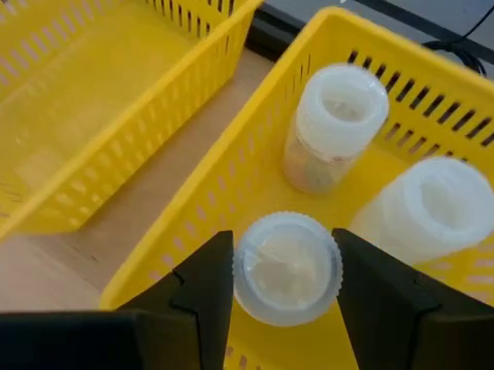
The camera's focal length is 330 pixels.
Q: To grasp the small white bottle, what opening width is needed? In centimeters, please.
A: Around 2.9 cm
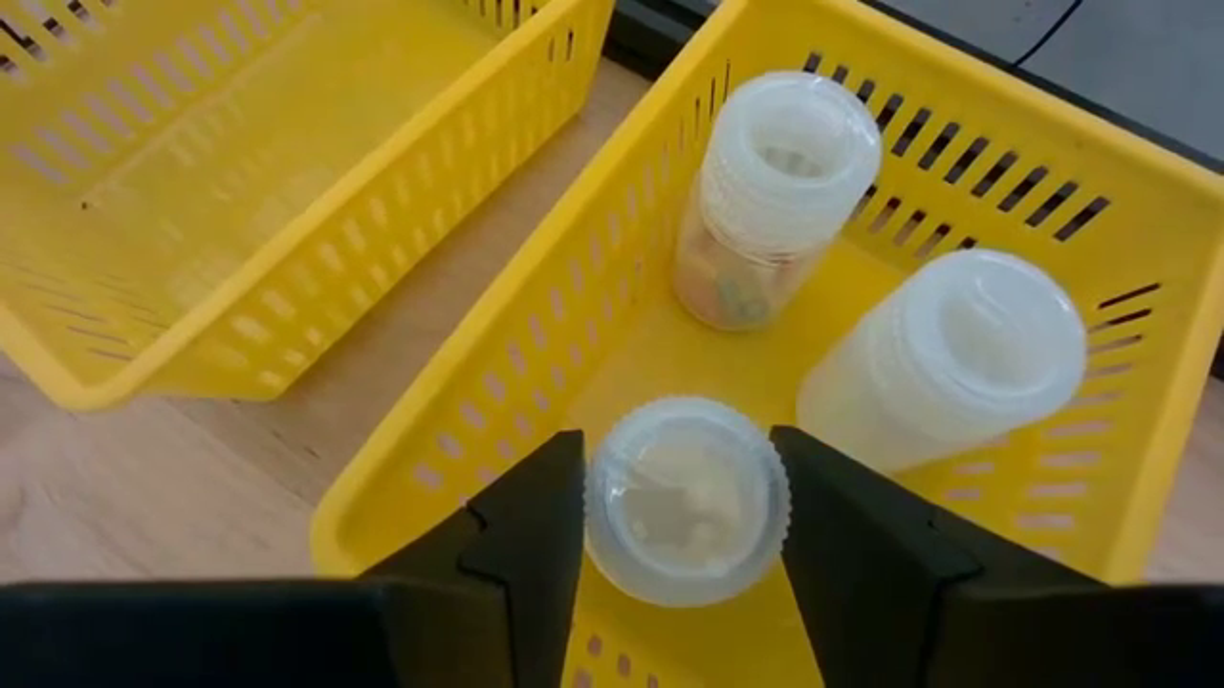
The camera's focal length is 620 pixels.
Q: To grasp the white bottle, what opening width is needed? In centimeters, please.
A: Around 2.9 cm
